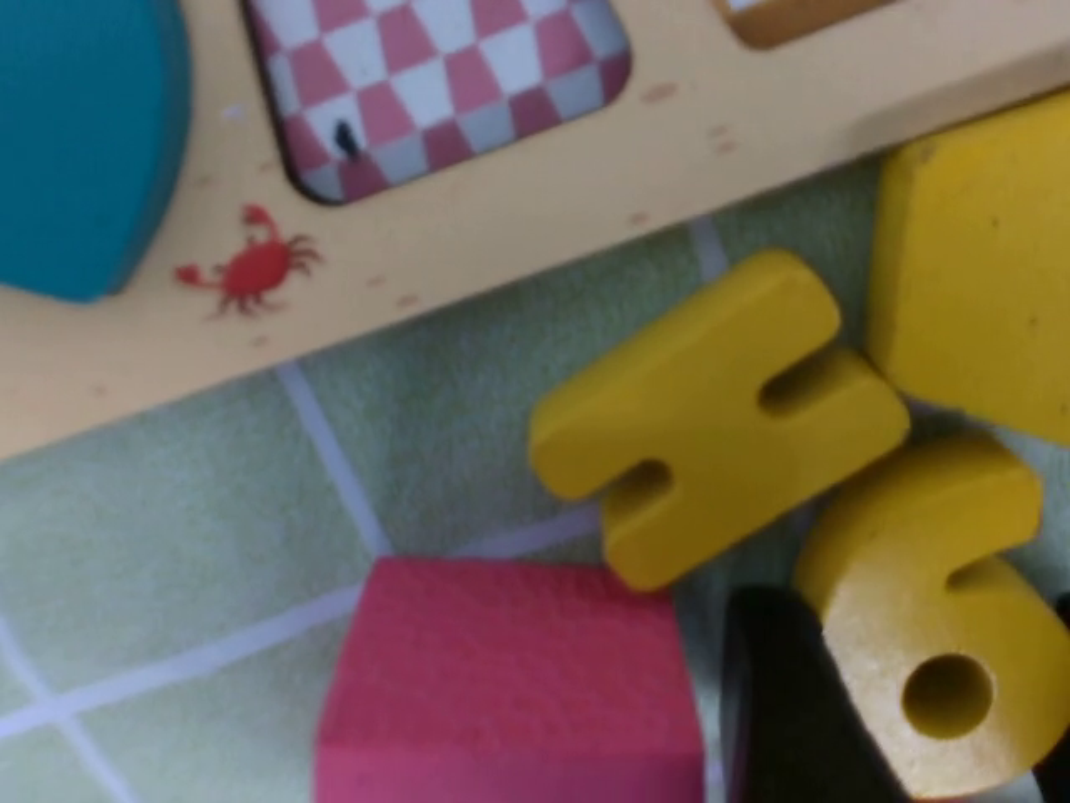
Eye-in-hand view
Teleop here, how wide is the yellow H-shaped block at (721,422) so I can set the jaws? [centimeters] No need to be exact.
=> 3
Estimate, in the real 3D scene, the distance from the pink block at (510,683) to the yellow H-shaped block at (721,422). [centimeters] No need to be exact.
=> 3
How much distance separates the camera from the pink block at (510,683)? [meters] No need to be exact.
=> 0.10
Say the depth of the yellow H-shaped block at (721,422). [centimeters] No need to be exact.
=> 10
